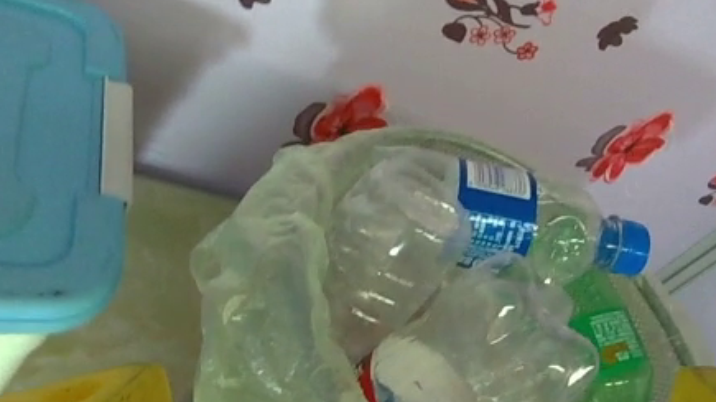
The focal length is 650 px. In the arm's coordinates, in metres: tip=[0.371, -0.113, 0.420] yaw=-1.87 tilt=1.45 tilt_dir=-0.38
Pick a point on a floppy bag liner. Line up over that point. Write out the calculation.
Floppy bag liner: pixel (257, 368)
Where the gripper would land: below the image
Gap right in the image ~ 0.018 m
Gap up in the image ~ 0.076 m
Image right, in the arm's axes = (cos(yaw), sin(yaw)) = (cos(-1.87), sin(-1.87)) = (-0.295, -0.956)
Image up, in the arm's axes = (-sin(yaw), cos(yaw)) = (0.956, -0.295)
Move = gap right * image right + gap up * image up = 0.018 * (-0.295, -0.956) + 0.076 * (0.956, -0.295) = (0.067, -0.040) m
New position = tip + move = (0.371, -0.113) + (0.067, -0.040) = (0.438, -0.153) m
Distance to move = sqrt(0.067**2 + (-0.040)**2) = 0.078 m
Already lined up (within 0.02 m)? 0.078 >= 0.02, so no
